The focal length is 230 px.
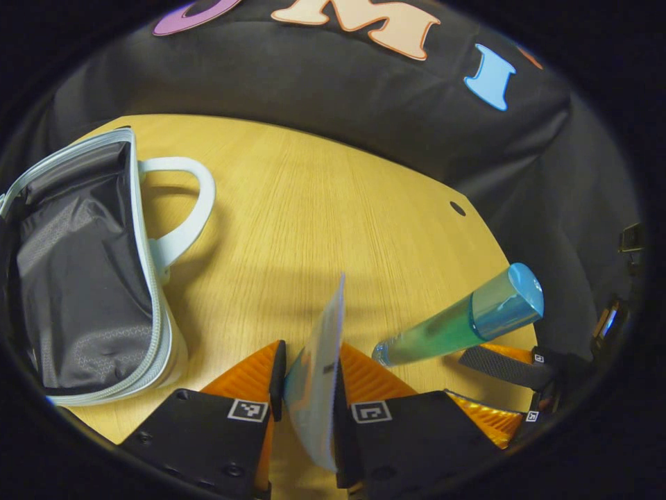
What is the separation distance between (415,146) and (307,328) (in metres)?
0.51

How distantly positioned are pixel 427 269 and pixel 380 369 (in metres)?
0.20

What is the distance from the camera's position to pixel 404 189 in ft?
1.34

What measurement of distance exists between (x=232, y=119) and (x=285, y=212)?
0.36 meters

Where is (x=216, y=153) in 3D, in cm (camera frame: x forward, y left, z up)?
(26.7, 16.9, 16.4)

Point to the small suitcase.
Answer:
[83,277]

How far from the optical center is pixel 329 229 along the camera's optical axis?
9.67 inches

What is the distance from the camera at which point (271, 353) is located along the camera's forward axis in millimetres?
116

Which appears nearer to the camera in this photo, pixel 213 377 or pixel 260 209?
pixel 213 377

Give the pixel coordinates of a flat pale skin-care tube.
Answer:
(322,347)

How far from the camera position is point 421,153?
478 mm

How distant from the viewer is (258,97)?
34.7 cm

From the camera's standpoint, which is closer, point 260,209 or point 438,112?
point 260,209

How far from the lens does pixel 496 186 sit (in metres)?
0.52

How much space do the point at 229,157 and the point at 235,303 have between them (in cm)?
24.2

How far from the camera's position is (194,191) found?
20.7 centimetres

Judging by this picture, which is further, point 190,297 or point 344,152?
point 344,152

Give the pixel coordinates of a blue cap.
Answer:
[508, 301]

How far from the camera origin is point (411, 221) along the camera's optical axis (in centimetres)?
33.2

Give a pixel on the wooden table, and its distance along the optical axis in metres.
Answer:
(319, 208), 0.264 metres

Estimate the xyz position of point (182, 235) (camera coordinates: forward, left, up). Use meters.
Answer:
(0.125, 0.101, 0.012)
